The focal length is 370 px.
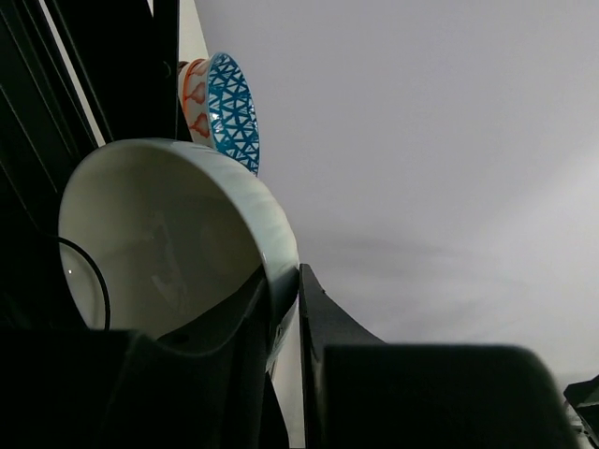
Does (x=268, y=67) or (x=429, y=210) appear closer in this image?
(x=268, y=67)

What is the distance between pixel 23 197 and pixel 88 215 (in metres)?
0.035

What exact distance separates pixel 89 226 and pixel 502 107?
0.561 meters

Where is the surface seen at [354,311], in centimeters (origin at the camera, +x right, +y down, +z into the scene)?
(10.9, 16.3, 71.0)

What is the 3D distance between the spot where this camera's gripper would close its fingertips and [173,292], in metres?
0.068

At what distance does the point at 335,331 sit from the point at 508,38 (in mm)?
568

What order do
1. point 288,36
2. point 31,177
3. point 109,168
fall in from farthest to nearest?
point 288,36 > point 31,177 > point 109,168

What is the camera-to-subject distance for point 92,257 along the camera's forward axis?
0.566 feet

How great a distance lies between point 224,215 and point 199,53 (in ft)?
1.293

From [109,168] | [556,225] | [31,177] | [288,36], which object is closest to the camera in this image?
[109,168]

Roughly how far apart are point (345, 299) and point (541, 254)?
1.134 feet

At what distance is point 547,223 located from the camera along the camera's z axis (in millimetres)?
590

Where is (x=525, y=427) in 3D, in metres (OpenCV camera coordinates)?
(0.018, 0.016, 0.029)

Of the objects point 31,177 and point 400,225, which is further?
point 400,225

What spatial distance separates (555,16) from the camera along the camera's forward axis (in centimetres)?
47.4

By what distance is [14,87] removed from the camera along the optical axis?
167 mm

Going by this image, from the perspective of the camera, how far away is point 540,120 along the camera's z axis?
1.731 ft

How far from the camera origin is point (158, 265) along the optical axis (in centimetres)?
18.1

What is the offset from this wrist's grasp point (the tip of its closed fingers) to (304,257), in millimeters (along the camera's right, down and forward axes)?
(18, 39, 522)

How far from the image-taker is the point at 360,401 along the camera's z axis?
31 millimetres

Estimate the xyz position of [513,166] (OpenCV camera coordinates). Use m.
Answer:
(0.331, -0.094, 0.559)

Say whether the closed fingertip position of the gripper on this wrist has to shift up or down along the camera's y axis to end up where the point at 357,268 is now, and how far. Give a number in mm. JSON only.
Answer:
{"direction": "down", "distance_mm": 59}

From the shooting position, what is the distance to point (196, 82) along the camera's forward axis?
0.268m

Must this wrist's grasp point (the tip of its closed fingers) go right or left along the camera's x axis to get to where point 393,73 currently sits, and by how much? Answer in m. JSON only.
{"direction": "right", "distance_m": 0.144}

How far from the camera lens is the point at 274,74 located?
54.5cm

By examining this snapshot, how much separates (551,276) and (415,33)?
0.469 m
